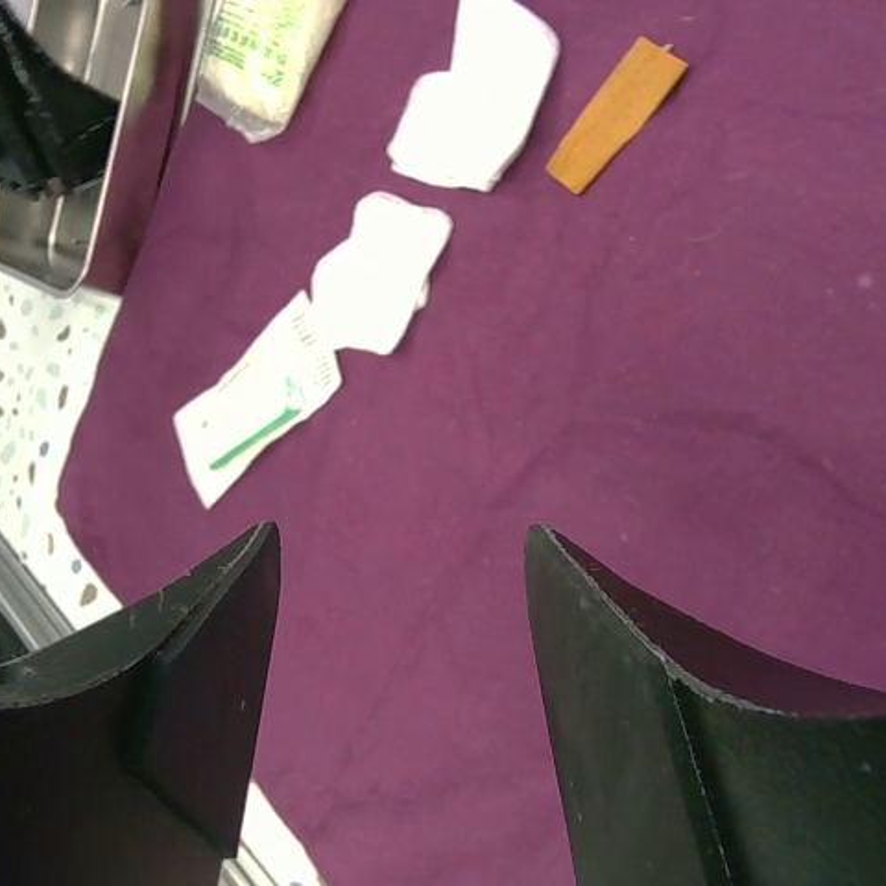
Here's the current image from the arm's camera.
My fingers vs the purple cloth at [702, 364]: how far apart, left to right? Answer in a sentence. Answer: The side-to-side move that centers the gripper on the purple cloth at [702, 364] is 10.3 centimetres right.
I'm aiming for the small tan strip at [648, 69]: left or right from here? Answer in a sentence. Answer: Compared with the jaws, the small tan strip at [648, 69] is off to the right.
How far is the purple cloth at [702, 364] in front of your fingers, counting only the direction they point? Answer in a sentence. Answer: The forward offset of the purple cloth at [702, 364] from the gripper's fingertips along the gripper's pointing direction is 10.3 centimetres.
